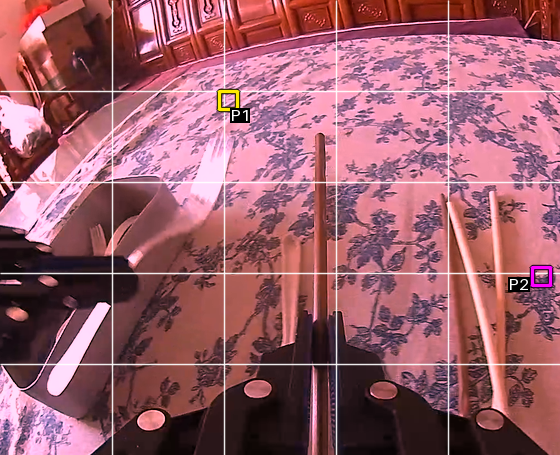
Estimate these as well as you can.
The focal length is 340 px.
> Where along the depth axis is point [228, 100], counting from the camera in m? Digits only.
0.517
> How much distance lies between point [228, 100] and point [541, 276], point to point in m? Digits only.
0.490
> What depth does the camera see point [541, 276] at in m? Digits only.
0.158
